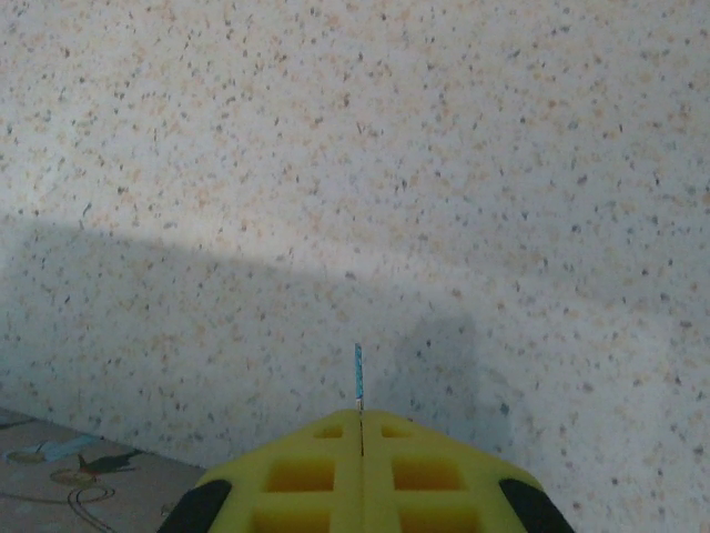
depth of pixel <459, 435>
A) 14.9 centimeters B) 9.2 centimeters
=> A
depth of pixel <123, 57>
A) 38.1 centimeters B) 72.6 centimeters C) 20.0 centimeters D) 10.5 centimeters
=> C
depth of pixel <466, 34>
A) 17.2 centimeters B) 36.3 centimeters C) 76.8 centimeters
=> A
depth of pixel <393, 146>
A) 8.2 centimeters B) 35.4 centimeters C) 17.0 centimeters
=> C
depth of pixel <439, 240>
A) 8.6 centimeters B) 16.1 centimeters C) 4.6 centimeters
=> B
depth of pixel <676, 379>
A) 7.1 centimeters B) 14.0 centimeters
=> B
